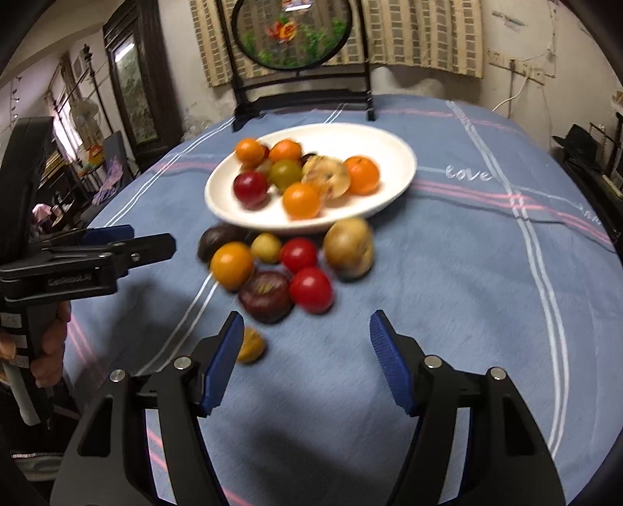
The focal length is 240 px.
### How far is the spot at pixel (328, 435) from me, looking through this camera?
0.109 m

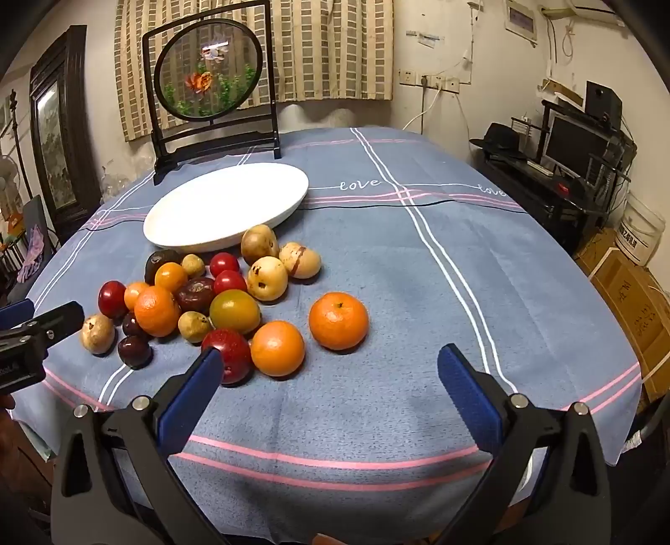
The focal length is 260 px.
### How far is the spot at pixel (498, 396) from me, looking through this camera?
0.065 m

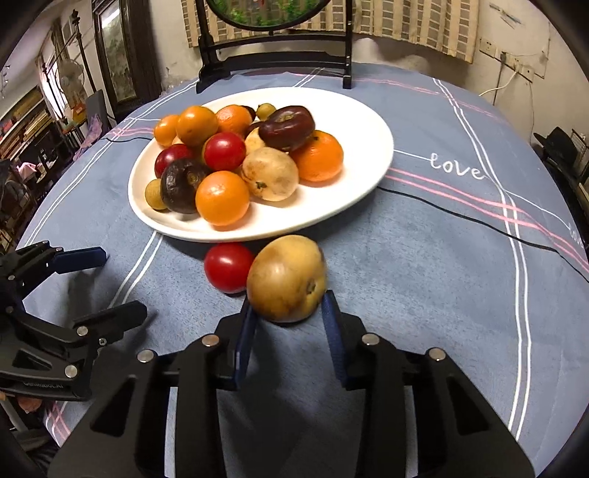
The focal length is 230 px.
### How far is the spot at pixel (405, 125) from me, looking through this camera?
0.243 m

